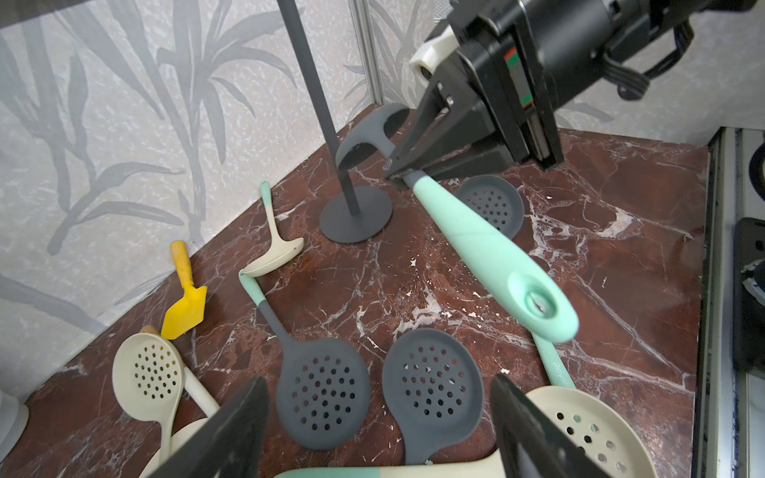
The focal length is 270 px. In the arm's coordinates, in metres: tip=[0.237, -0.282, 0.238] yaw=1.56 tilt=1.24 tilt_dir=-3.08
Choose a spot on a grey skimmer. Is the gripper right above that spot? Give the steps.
Grey skimmer: pixel (488, 256)
Where the gripper would land: (429, 467)
Offset right in the image ≈ 0.048 m
Offset up in the image ≈ 0.044 m
Image right, in the arm's axes = (cos(yaw), sin(yaw)) = (cos(1.56), sin(1.56)) = (0.011, 1.000)
Image up, in the arm's axes = (-sin(yaw), cos(yaw)) = (-1.000, 0.011)
Move = offset right * image right + offset up * image up = 0.048 * (0.011, 1.000) + 0.044 * (-1.000, 0.011) = (-0.043, 0.048) m
New position = tip + move = (0.237, -0.282) + (-0.043, 0.048) = (0.194, -0.234) m
Length of the move = sqrt((-0.043)^2 + 0.048^2) = 0.064 m
Lined up (within 0.02 m)? 0.064 >= 0.02, so no
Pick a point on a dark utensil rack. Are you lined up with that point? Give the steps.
Dark utensil rack: pixel (319, 104)
Where the gripper would land: (429, 467)
Offset right in the image ≈ -0.089 m
Offset up in the image ≈ 0.341 m
Image right, in the arm's axes = (cos(yaw), sin(yaw)) = (cos(1.56), sin(1.56)) = (0.011, 1.000)
Image up, in the arm's axes = (-sin(yaw), cos(yaw)) = (-1.000, 0.011)
Move = offset right * image right + offset up * image up = -0.089 * (0.011, 1.000) + 0.341 * (-1.000, 0.011) = (-0.342, -0.085) m
New position = tip + move = (0.237, -0.282) + (-0.342, -0.085) = (-0.105, -0.367) m
Length of the move = sqrt((-0.342)^2 + (-0.085)^2) = 0.352 m
Lined up (within 0.02 m)? 0.352 >= 0.02, so no
